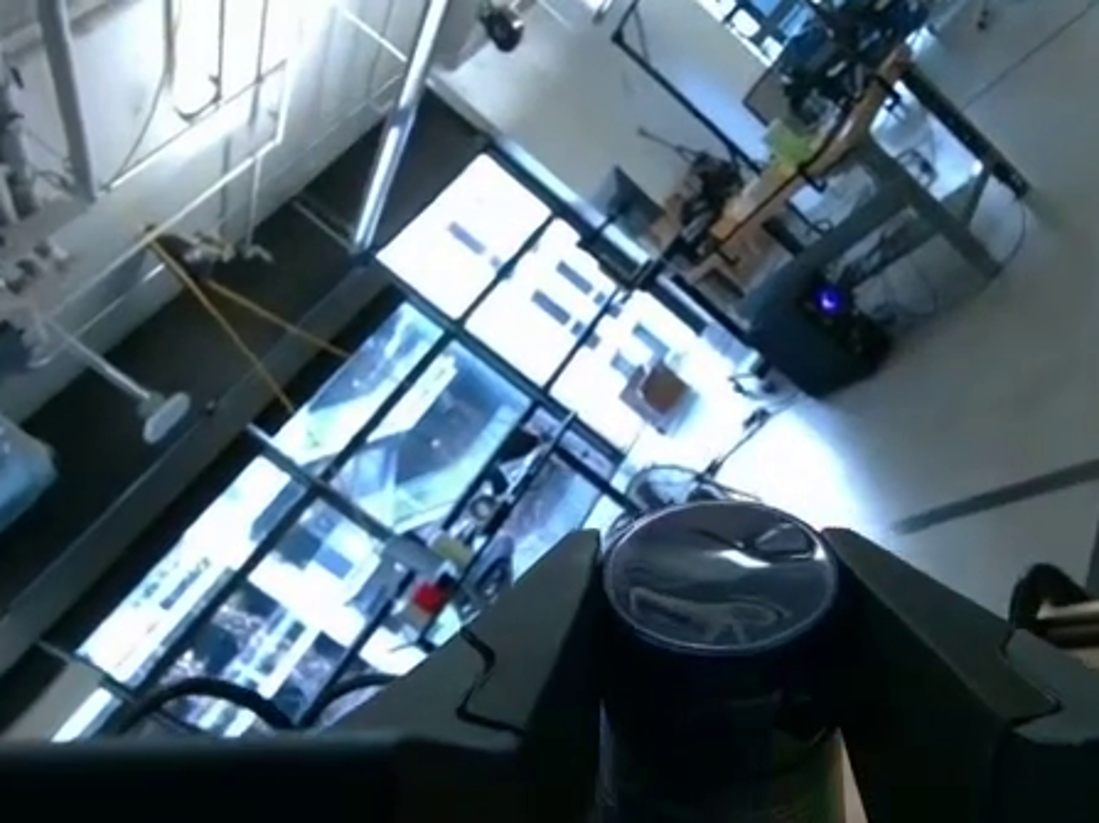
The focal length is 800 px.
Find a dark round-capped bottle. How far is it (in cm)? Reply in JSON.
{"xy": [721, 799], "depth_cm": 8.8}
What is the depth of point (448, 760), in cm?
4.3
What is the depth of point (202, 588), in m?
4.188
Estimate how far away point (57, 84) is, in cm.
274.1
